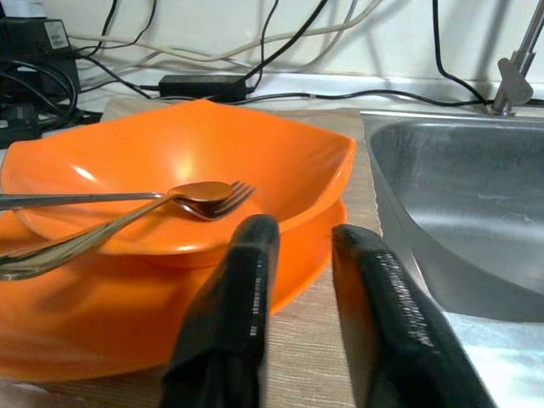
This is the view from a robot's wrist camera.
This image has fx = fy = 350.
### What's the depth to the point at (243, 197)? No need to be exact.
26 centimeters

### Between the point at (390, 281) and the point at (150, 28), how much farther out is the latter? No need to be exact.
47 centimeters

### what is distance of the point at (31, 135) to the camera
No need to be exact.
39 centimeters

### what is distance between the point at (361, 53) and the point at (243, 197)
No need to be exact.
41 centimeters

### How far back from the lens is the point at (96, 98)? No need to be exact.
53 centimeters

### The point at (361, 53) closer than 40 centimeters to the lens? (yes/no)
no

